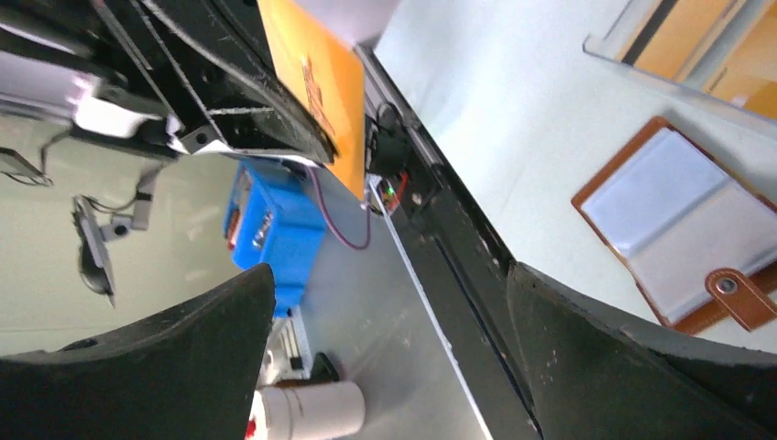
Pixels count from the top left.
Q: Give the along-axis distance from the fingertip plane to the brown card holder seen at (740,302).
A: around 1.3 inches
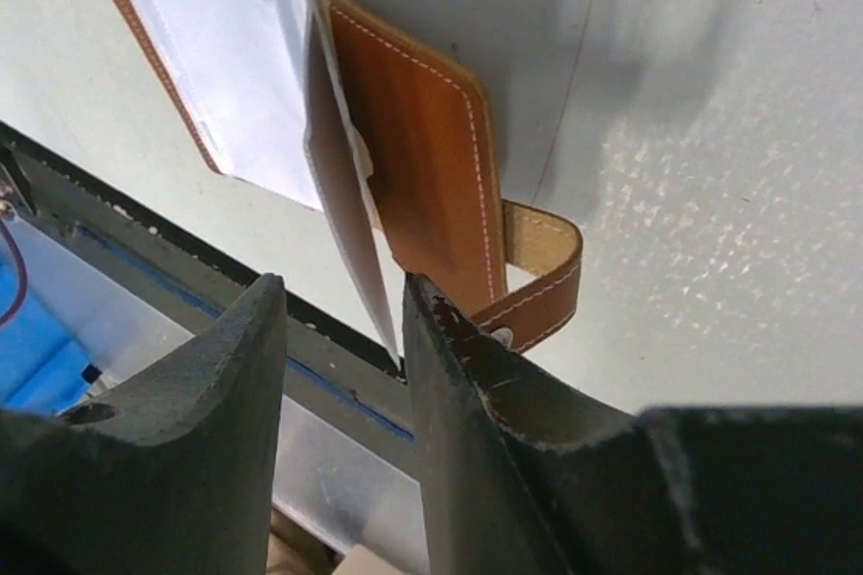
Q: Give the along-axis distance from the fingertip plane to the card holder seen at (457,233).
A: around 1.6 inches
